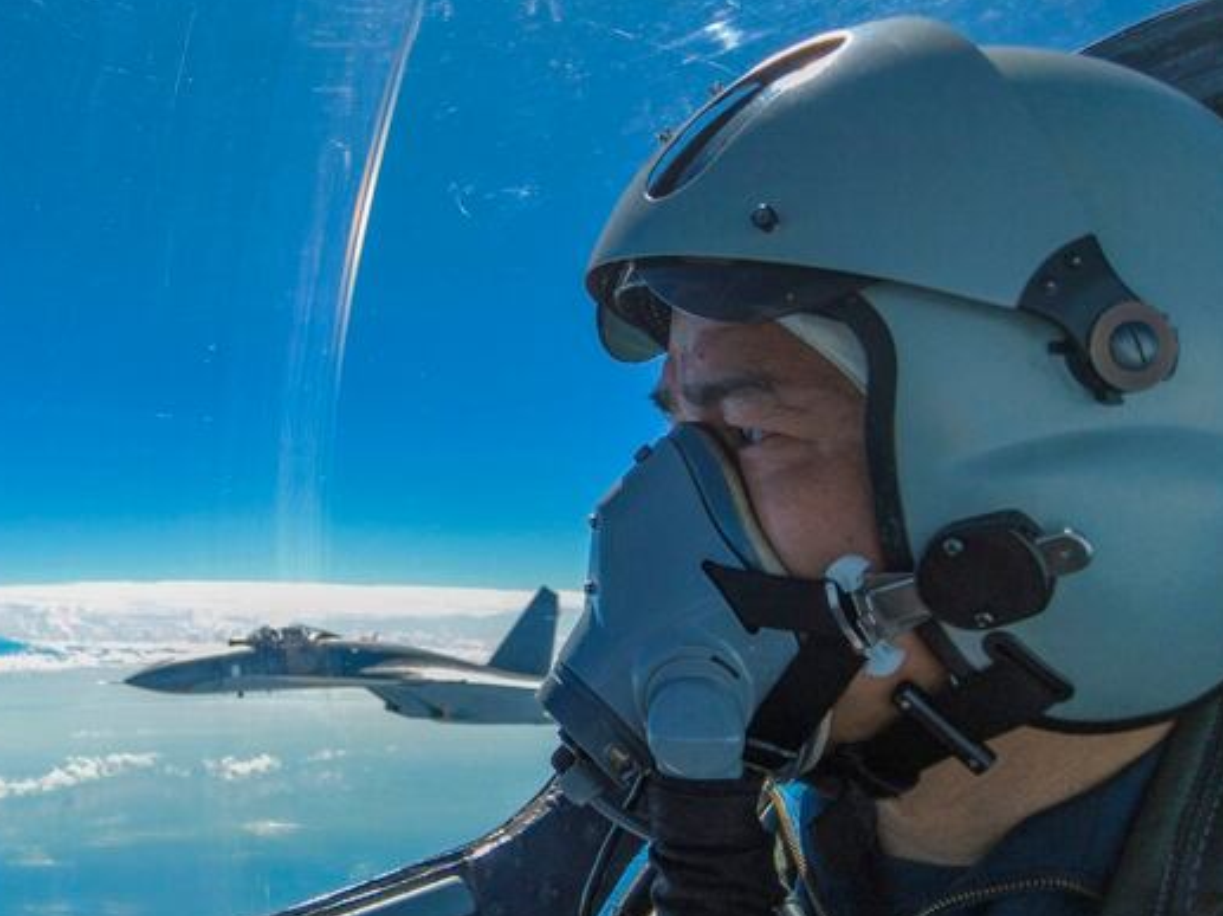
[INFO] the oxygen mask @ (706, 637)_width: 12.0 cm.
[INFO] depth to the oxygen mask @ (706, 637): 55.3 cm.
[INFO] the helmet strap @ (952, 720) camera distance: 54.6 cm.
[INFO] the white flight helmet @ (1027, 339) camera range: 52.5 cm.
